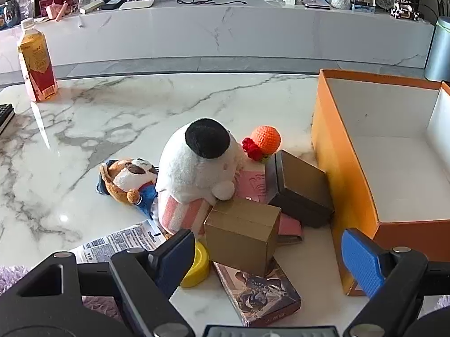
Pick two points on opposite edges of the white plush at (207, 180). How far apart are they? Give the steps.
Real size: about 7.0 cm
Opposite edges: (158, 166), (235, 189)
Size in the image = sqrt((235 - 158)^2 + (189 - 166)^2) = 80 px
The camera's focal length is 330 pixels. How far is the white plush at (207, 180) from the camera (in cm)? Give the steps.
Distance from the camera = focal length * real size / size in the image = 330 * 7.0 / 80 = 28.9 cm
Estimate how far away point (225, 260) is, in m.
0.289
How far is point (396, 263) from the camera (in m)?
0.095
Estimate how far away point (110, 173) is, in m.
0.351
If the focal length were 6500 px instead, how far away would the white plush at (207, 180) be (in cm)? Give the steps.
Distance from the camera = focal length * real size / size in the image = 6500 * 7.0 / 80 = 568.8 cm
